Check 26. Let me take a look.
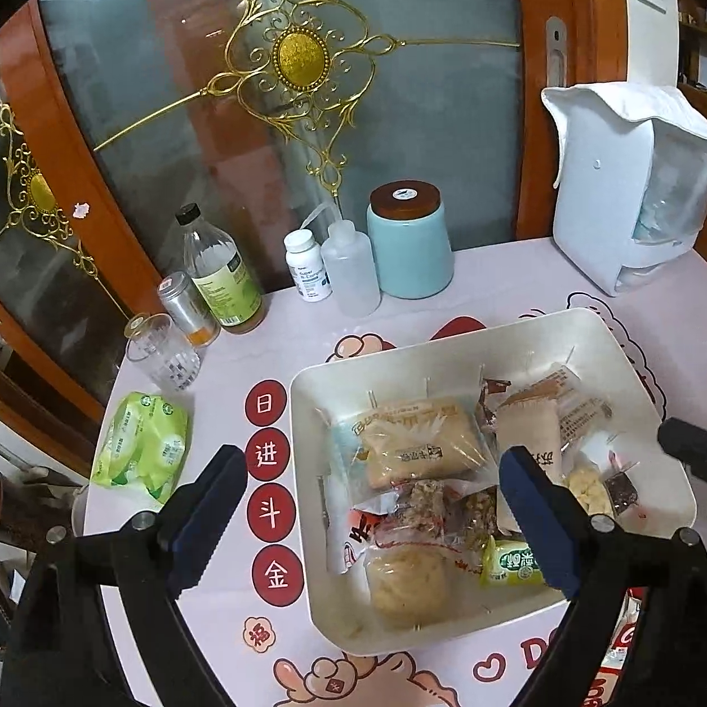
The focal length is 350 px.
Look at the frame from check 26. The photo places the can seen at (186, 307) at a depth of forty-two centimetres.
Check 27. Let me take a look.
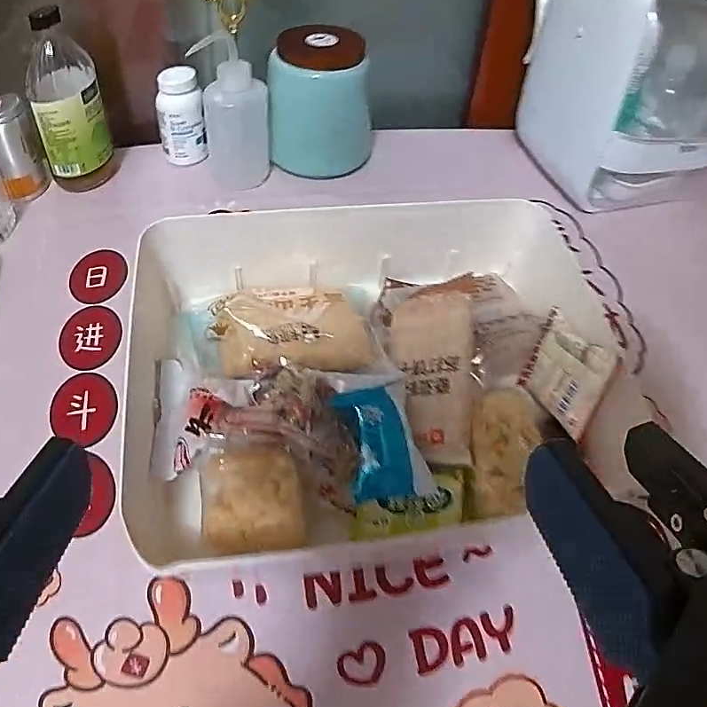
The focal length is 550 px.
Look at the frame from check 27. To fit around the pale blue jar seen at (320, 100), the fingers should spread nine centimetres.
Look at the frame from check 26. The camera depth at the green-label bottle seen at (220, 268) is thirty-nine centimetres.
